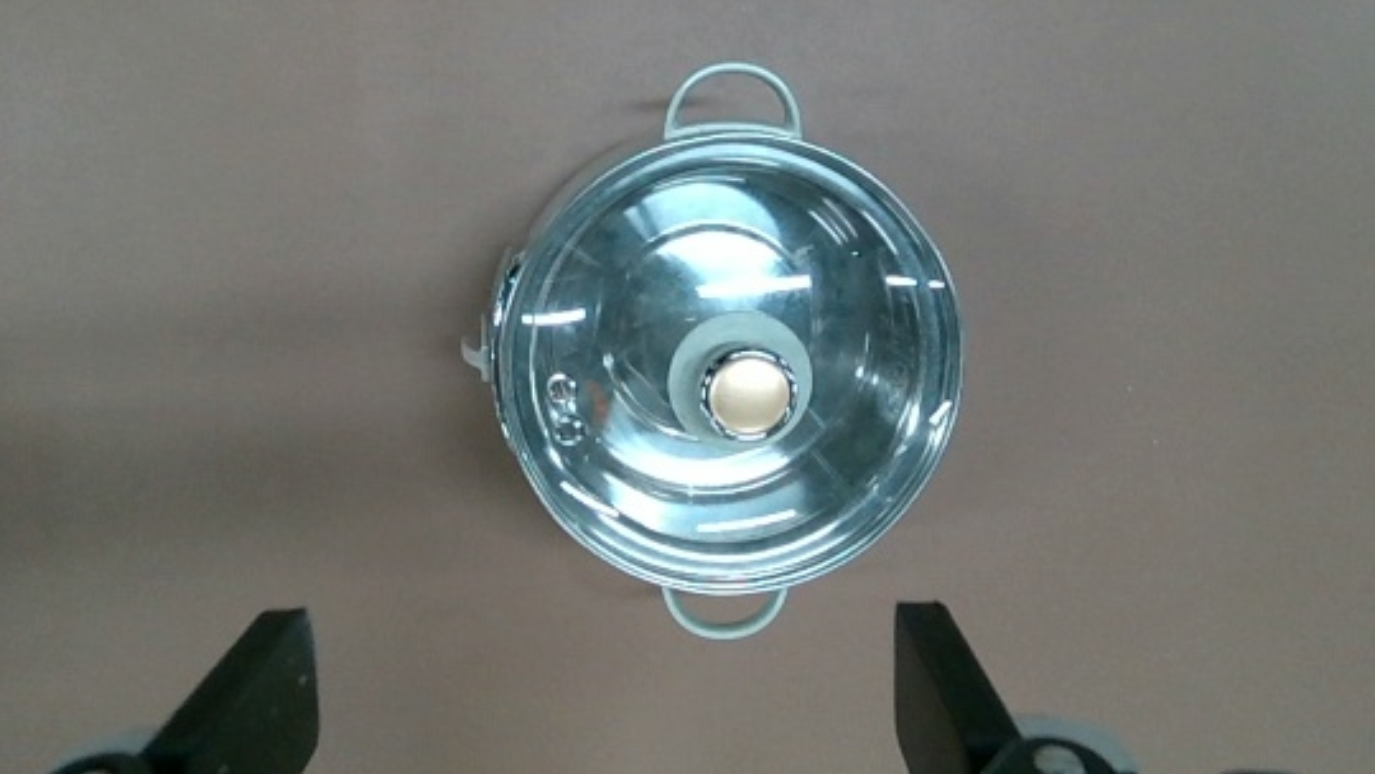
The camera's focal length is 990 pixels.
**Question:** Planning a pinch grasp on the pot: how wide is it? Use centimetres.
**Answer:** Best guess: 24.1 cm.

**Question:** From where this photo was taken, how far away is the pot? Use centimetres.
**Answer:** The pot sits about 46.4 cm away.

